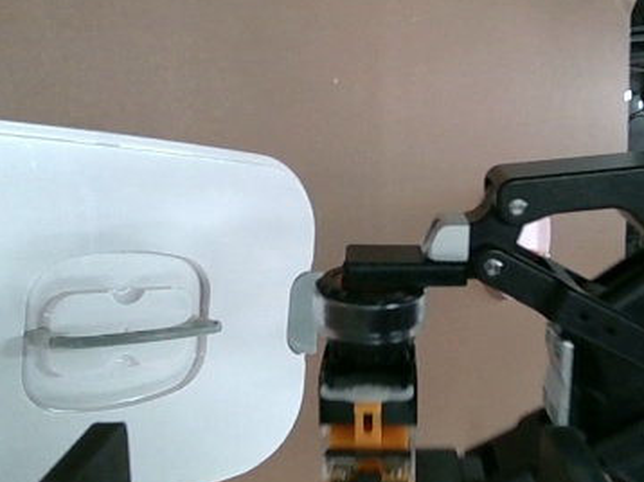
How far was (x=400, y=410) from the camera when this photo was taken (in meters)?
0.219

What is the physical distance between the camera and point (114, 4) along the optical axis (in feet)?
1.904

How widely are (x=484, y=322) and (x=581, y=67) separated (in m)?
0.508

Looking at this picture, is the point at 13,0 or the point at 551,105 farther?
the point at 551,105

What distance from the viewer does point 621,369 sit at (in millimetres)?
198

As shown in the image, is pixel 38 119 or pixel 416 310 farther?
pixel 38 119

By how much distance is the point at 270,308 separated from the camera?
1.743 feet

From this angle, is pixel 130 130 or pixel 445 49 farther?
pixel 445 49

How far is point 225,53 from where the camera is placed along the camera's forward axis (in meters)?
0.663

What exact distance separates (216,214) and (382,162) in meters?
0.381

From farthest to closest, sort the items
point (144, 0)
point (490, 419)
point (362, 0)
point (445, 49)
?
point (490, 419) > point (445, 49) > point (362, 0) > point (144, 0)

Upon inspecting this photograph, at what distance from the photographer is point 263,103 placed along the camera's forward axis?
70.0 centimetres

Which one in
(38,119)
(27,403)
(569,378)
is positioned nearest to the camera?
(569,378)

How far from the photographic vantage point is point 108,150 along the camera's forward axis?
430 mm

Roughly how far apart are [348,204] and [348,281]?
0.586 m

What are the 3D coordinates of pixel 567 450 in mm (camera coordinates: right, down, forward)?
(48, 41, 136)

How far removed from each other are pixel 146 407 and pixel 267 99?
0.350m

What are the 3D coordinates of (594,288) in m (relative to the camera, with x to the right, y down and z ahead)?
(0.083, 0.015, 0.208)

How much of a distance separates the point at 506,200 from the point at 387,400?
0.072 metres

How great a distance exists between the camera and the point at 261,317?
1.728 feet

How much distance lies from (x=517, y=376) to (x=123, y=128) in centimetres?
77.7

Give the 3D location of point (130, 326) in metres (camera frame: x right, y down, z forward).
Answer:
(-0.120, 0.053, 0.453)

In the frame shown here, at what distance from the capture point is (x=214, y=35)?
2.135ft
